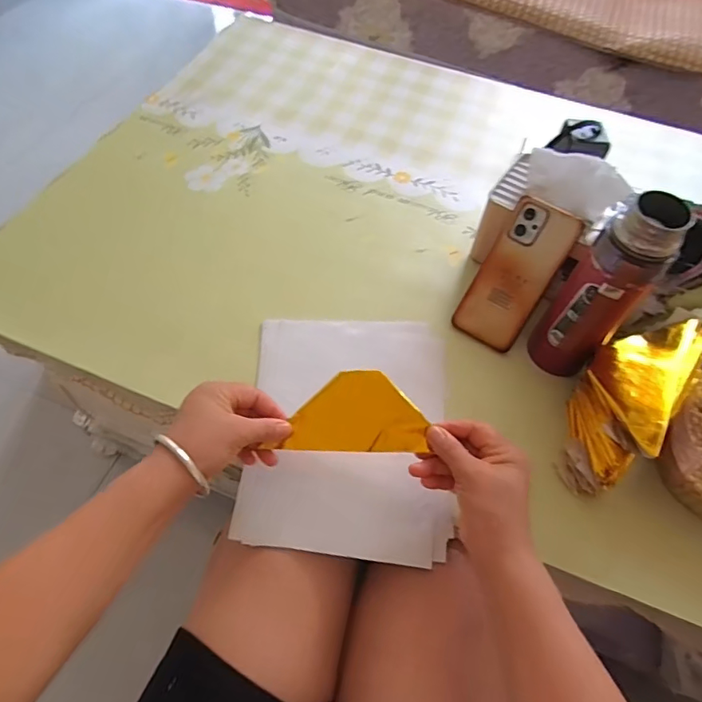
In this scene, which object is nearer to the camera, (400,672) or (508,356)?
(400,672)

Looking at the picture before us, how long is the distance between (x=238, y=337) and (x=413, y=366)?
0.236 m

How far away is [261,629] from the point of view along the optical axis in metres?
0.435

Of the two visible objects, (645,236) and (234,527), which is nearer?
(645,236)

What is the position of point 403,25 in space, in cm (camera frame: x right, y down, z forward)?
(13.0, -81.1, 123.2)

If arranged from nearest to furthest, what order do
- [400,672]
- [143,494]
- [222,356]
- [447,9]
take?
[143,494] → [400,672] → [222,356] → [447,9]

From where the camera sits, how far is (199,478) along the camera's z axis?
401 millimetres

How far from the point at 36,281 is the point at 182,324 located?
17.1 centimetres

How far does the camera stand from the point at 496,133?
79.5cm

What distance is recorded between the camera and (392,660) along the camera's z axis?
1.390 ft

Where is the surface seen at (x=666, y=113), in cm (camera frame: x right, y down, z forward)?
(76.1, -57.3, 119.1)

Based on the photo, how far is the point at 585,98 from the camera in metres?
1.204

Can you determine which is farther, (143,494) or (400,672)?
(400,672)

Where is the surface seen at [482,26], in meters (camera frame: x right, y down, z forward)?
(0.316, -0.780, 1.187)

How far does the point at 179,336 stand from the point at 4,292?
0.200 metres

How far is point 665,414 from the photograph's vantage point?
0.434 meters

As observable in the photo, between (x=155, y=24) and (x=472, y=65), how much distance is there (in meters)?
1.239

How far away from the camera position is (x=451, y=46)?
1.221 m

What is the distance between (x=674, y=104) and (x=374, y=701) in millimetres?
1384

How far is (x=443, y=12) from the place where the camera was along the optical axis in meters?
1.193

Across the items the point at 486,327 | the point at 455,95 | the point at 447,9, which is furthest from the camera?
the point at 447,9

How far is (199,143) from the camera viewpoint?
0.745 m

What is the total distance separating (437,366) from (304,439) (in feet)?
0.584
